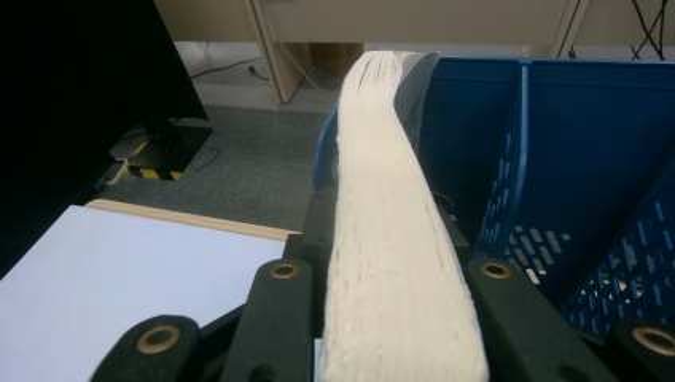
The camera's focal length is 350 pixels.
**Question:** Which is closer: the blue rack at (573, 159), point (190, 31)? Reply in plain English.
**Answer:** Measured from the camera, the closer of the blue rack at (573, 159) and point (190, 31) is the blue rack at (573, 159).

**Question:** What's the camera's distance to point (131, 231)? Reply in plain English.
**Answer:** The depth at point (131, 231) is 49.9 centimeters.

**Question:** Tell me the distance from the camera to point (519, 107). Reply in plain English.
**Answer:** The camera sees point (519, 107) at a depth of 15.3 centimeters.

